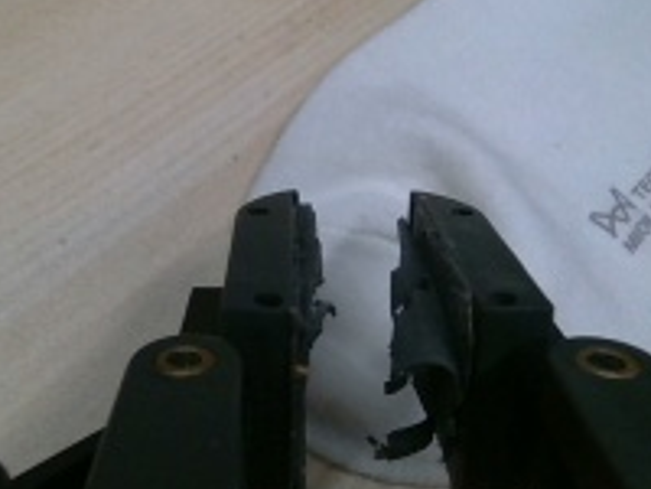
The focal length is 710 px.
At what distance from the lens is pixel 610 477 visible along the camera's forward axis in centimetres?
5.8

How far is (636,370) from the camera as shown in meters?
0.070

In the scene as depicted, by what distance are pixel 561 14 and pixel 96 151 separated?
10.5 cm

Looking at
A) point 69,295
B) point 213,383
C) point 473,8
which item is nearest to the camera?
point 213,383

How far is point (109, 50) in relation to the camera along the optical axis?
5.33 inches

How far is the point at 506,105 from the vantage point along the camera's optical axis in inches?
5.63

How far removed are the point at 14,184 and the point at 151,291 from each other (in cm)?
3.1

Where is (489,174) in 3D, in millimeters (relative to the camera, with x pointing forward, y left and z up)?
(132, -30, 13)

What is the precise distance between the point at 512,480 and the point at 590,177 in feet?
0.265

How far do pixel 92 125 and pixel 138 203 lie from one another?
0.018 meters

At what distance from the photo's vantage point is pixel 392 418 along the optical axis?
110 millimetres

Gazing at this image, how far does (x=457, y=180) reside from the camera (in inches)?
5.18

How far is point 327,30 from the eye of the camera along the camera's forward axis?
148mm

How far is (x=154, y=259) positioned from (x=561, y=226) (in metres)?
0.074

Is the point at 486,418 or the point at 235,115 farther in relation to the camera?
the point at 235,115

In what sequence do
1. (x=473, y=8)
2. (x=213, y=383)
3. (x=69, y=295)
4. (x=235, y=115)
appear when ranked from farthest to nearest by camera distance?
(x=473, y=8)
(x=235, y=115)
(x=69, y=295)
(x=213, y=383)

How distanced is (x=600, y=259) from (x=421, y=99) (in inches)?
1.78

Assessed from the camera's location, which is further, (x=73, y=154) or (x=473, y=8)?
(x=473, y=8)

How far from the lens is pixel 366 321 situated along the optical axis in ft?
0.340

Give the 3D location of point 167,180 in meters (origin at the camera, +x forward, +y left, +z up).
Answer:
(0.126, 0.028, 0.011)

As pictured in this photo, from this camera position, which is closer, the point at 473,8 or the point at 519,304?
the point at 519,304

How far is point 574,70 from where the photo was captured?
0.498 feet

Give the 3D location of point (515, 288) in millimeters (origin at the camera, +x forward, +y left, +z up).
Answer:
(77, -20, -5)
